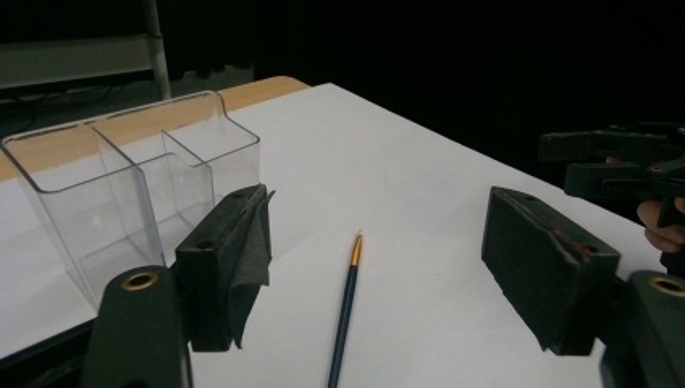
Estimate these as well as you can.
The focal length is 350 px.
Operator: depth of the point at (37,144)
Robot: 0.191 m.
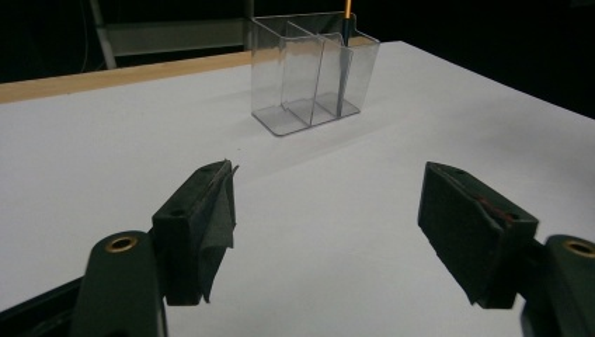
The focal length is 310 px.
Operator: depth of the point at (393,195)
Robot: 0.270 m.
